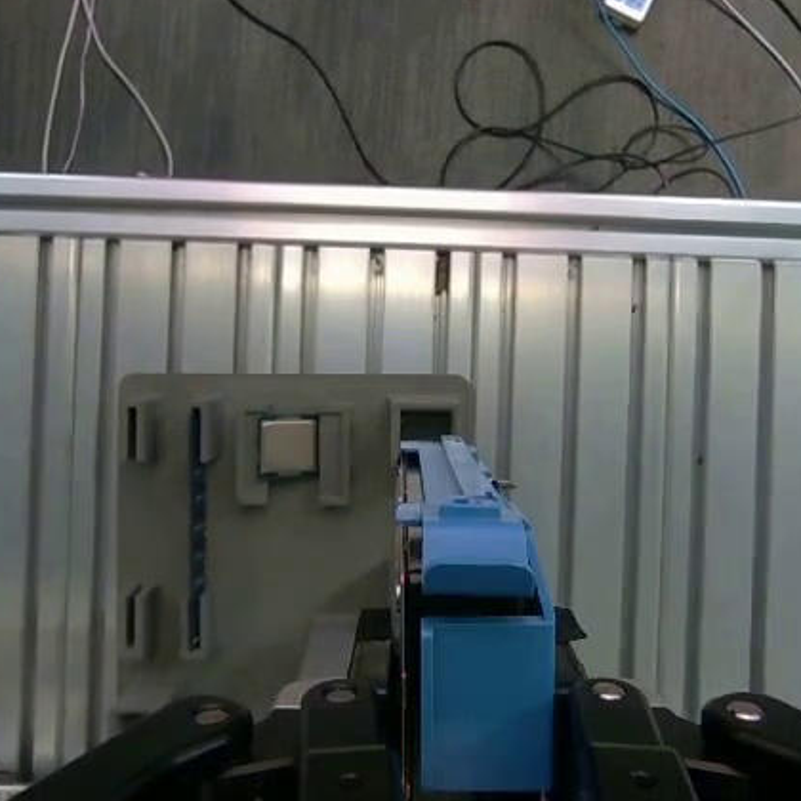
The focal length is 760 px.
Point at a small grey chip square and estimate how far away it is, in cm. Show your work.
Location: (285, 445)
Edge pixels: (287, 418), (287, 475)
Apparent size = 475 - 418 = 57 px
Real size ≈ 3.3 cm
Distance = focal length · real size / apparent size = 760 · 3.3 / 57 = 44.0 cm
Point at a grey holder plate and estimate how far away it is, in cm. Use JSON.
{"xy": [292, 546], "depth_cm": 44.6}
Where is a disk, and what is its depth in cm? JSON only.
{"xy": [454, 506], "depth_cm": 13.3}
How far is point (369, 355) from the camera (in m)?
0.460
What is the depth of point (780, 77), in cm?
133.1
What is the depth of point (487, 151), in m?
1.319
